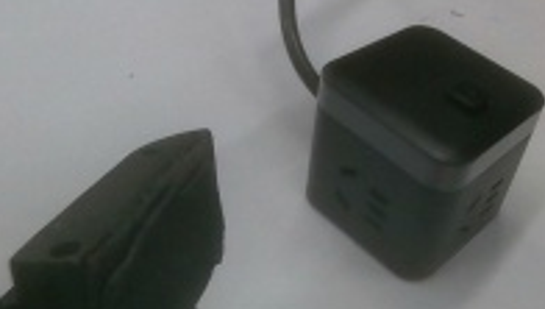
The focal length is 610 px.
Camera distance of the spot at pixel (485, 26)? (Unit: millimetres)
Answer: 334 mm
What depth does the camera see the spot at pixel (532, 207) at? (Unit: millimetres)
Answer: 232 mm
Between the spot at pixel (207, 193) and the spot at pixel (9, 115), what's the distance? (Unit: millimetres)
Answer: 194 mm
How far does the spot at pixel (9, 115) lie from the point of view of this shot? (Unit: millimetres)
Answer: 255 mm
camera to the spot at pixel (207, 193) distance pls
(Unit: millimetres)
Answer: 84 mm
Work out how far the spot at pixel (190, 224) is from the camera's viewpoint. (Unit: millimetres)
Answer: 80 mm
Please determine how far apart the spot at pixel (532, 207) and the spot at pixel (190, 224) are. (Unit: millimetres)
Answer: 192 mm
how far behind the spot at pixel (471, 204), depth-wise, is the spot at pixel (518, 20)? (Unit: millimetres)
Answer: 152 mm
